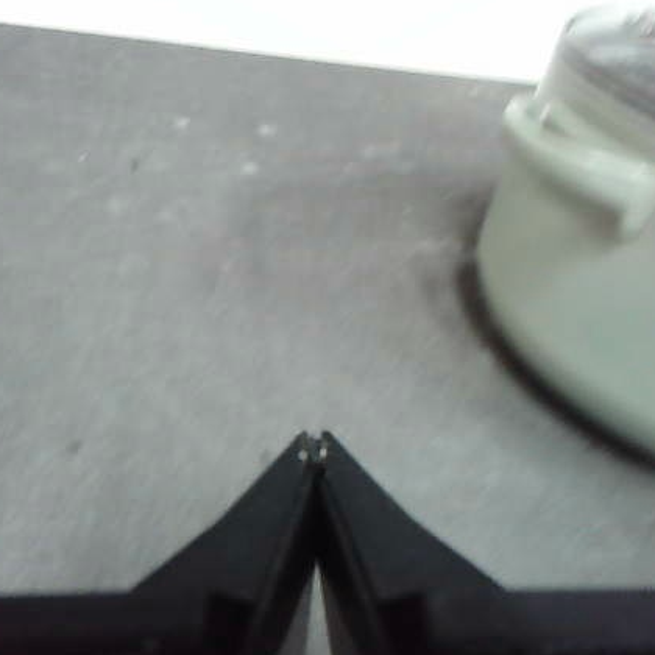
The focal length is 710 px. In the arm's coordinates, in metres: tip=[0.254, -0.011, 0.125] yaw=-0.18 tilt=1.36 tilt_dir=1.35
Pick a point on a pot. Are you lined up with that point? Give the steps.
Pot: at (654, 297)
Going straight down, the gripper lands: below the image
Offset right in the image ≈ 0.131 m
Offset up in the image ≈ 0.127 m
Image right, in the arm's axes = (cos(yaw), sin(yaw)) = (cos(-0.18), sin(-0.18)) = (0.984, -0.179)
Image up, in the arm's axes = (-sin(yaw), cos(yaw)) = (0.179, 0.984)
Move = offset right * image right + offset up * image up = 0.131 * (0.984, -0.179) + 0.127 * (0.179, 0.984) = (0.152, 0.102) m
Goal = tip + move = (0.254, -0.011) + (0.152, 0.102) = (0.406, 0.091) m
Length of the move = sqrt(0.152^2 + 0.102^2) = 0.183 m
Lined up (within 0.02 m)? 0.183 >= 0.02, so no
